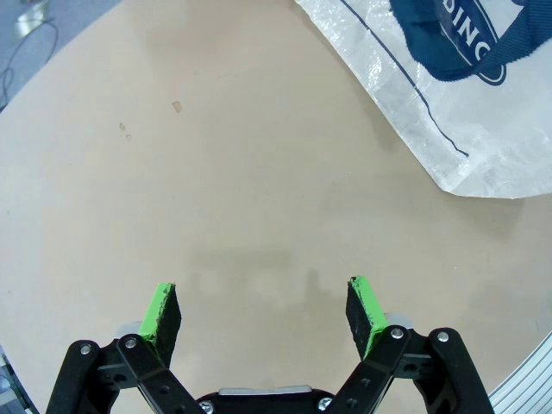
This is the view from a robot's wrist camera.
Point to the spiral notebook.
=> I don't see a spiral notebook.
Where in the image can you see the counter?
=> (216,172)
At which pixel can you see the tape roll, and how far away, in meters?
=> No tape roll in view, so I can't say.
